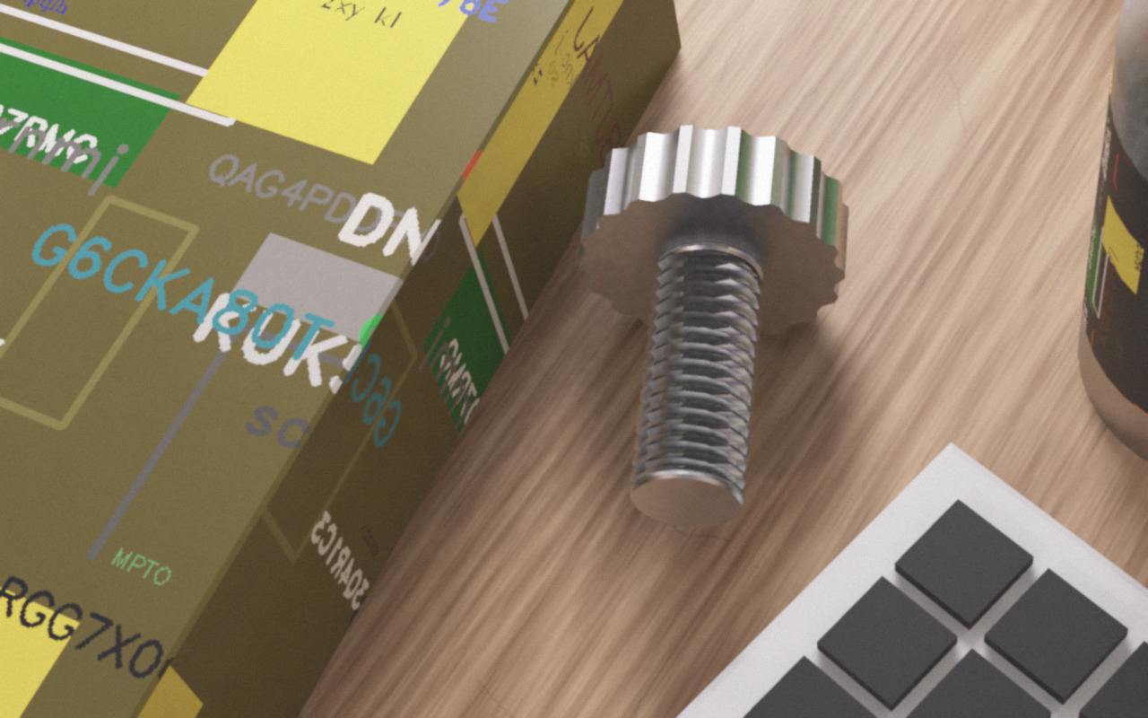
The distance between the lens and the bolt seen at (707, 293) is 338 mm.
The real-world distance between the point at (258, 2) and the point at (354, 21) is approximately 20 mm.
The z-distance from the camera to the point at (728, 233) is 340 mm.
The distance from the camera to the point at (258, 2) is 363 mm.
The 3D distance between the point at (526, 305) and the bolt seen at (707, 293) comes to 51 mm.
